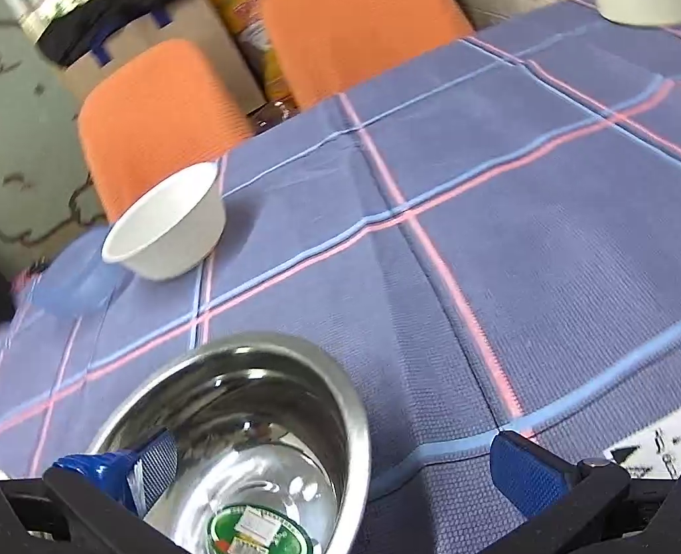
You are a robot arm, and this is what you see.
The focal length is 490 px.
Q1. Along the viewing direction, how far away is the point at (308, 263)? No need to be exact.
A1. Roughly 314mm

Q2. If I'm looking through this camera, how far away is the point at (40, 27)? No need to be exact.
A2. Roughly 1144mm

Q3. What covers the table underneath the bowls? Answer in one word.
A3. Tablecloth

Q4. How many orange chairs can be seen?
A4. Two orange chairs can be seen.

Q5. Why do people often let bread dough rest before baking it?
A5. Resting gives the yeast time to make gas, so the dough rises and the bread turns out lighter.

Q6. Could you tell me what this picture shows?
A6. A gripper reaches over a shiny metal bowl on a table with a blue-purple cloth striped in pink and light blue, with white bowls and orange chairs further back.

Q7. What distance separates the spot @ (664, 443) from the point at (40, 27)? No need to be exact.
A7. Roughly 1635mm

